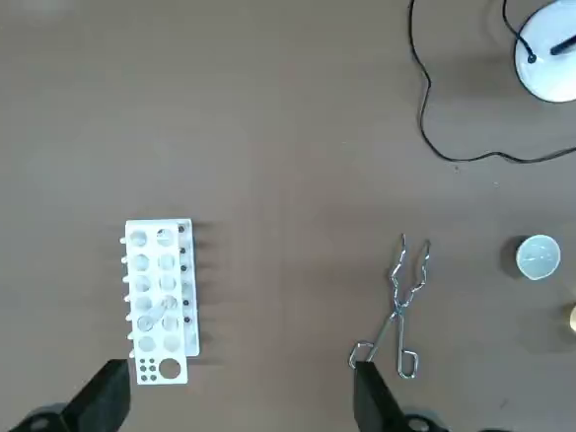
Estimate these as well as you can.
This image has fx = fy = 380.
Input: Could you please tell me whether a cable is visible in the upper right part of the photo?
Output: Yes, a cable runs through the upper right part of the photo.
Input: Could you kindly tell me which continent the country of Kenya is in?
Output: Kenya is in Africa.
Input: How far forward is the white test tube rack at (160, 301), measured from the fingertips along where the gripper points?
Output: 13.6 inches
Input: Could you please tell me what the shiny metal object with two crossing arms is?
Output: A pair of metal tongs.
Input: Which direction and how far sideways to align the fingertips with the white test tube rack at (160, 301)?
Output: 5.4 inches to the left
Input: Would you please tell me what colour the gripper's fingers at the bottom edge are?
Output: The gripper's fingers are black.
